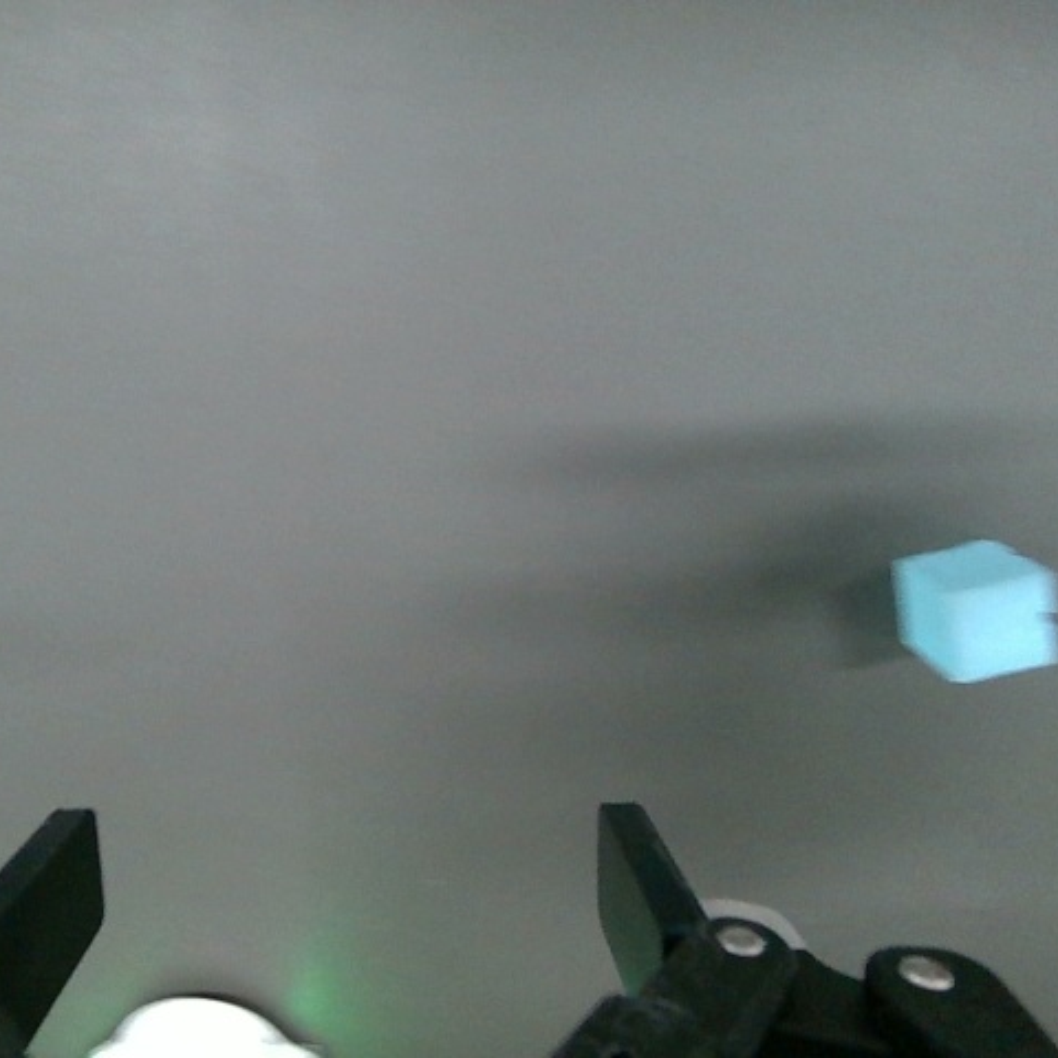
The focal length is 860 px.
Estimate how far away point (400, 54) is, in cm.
47.8
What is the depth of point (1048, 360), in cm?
51.2
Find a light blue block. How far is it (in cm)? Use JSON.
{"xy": [979, 607], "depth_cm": 50.5}
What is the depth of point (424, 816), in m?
0.63
